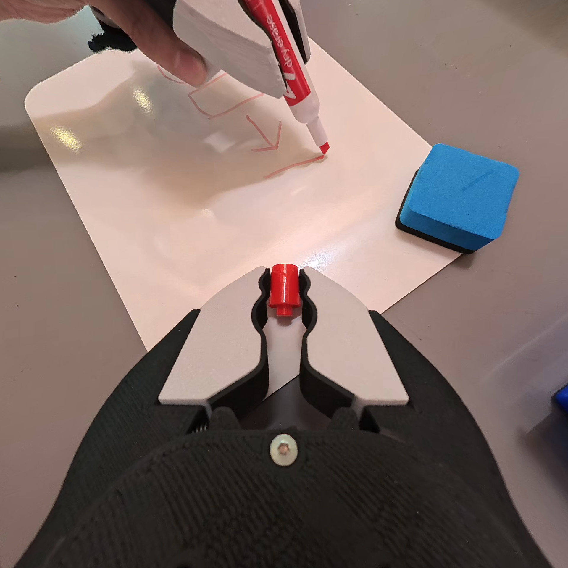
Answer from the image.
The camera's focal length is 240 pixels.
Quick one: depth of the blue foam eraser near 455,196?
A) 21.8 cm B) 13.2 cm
B
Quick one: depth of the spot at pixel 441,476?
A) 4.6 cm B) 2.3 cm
A
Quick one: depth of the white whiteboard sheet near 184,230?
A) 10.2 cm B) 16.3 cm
B
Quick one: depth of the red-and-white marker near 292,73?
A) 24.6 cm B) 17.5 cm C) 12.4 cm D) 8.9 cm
C
